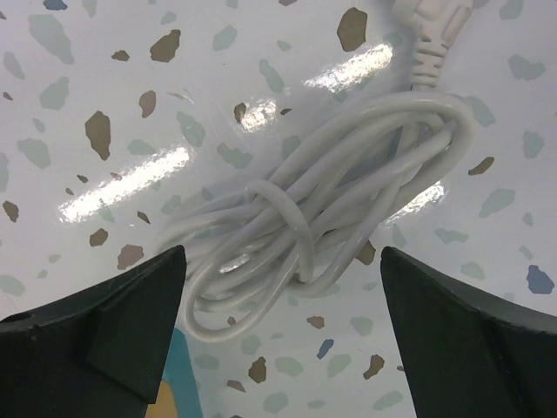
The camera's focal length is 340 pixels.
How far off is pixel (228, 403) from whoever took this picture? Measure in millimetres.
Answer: Close to 230 millimetres.
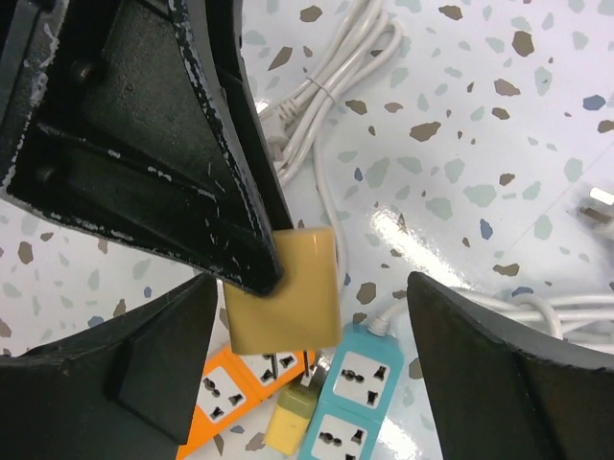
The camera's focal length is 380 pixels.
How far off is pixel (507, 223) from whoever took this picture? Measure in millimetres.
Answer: Close to 292 millimetres.
